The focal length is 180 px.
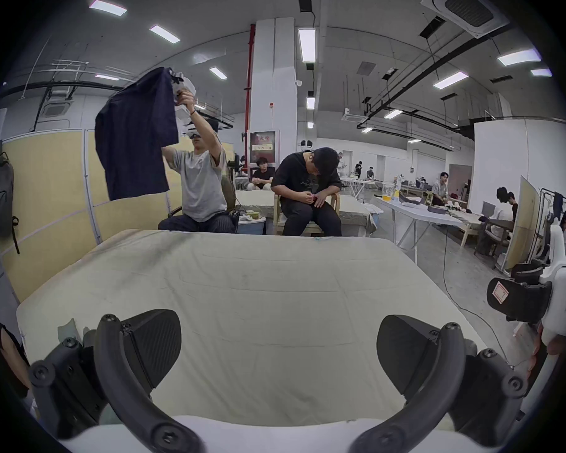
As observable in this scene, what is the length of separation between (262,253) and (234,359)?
53.4cm

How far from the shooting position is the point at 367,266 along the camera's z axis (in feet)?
2.382

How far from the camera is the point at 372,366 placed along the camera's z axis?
28.9cm

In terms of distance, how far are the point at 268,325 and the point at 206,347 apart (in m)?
0.178

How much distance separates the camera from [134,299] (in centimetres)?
44.5

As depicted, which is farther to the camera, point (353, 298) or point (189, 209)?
point (189, 209)

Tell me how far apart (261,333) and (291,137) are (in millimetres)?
4008

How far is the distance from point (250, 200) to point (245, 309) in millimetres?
1738

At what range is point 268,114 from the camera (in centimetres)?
347.6

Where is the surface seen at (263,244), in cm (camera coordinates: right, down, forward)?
(-10.1, 9.7, 91.6)

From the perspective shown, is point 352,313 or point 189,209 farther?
point 189,209

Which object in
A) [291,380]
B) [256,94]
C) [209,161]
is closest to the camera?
[291,380]

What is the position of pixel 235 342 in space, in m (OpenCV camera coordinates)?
(-0.117, 0.290, 0.369)

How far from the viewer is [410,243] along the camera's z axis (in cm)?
220.4

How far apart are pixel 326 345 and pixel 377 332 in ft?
0.514

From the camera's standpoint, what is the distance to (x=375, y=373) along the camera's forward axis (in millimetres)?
269

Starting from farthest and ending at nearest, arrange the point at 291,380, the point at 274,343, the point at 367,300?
the point at 367,300
the point at 274,343
the point at 291,380

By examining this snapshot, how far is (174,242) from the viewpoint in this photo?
0.908 m

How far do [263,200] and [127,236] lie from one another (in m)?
1.514

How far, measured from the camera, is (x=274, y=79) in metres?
3.183

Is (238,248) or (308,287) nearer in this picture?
(308,287)

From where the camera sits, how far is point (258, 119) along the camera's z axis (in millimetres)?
3506

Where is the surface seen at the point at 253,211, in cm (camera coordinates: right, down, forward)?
(-31.3, -16.6, 187.7)
